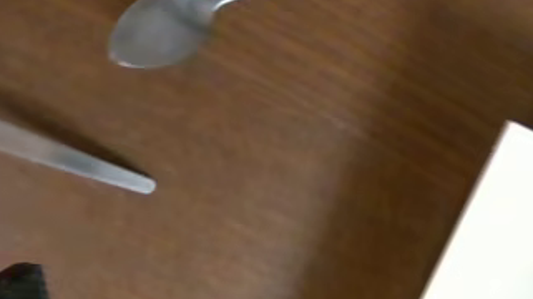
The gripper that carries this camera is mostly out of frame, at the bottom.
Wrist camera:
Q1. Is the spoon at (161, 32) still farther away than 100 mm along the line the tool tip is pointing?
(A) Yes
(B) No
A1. (A)

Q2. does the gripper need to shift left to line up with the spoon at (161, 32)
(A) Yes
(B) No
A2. (A)

